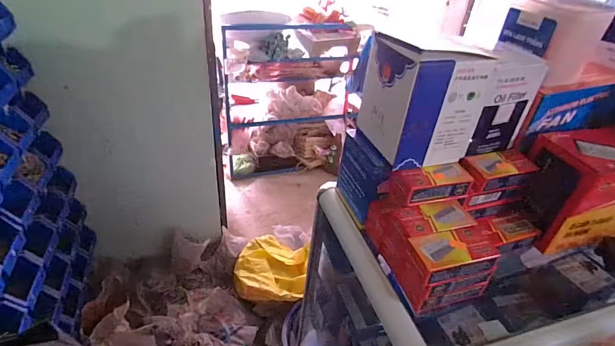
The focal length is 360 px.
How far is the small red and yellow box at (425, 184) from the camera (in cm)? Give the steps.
Opposite edges: (387, 191), (473, 177)
Physical span ≈ 12.9 cm
Apparent span = √((473 - 387)² + (191 - 177)²) = 87 px
Distance from the camera = focal length · physical span / apparent span = 360 · 12.9 / 87 = 53.4 cm
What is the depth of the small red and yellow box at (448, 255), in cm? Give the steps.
Opposite edges: (418, 265), (498, 249)
Physical span ≈ 10.7 cm
Apparent span = √((498 - 418)² + (265 - 249)²) = 82 px
Distance from the camera = focal length · physical span / apparent span = 360 · 10.7 / 82 = 47.0 cm
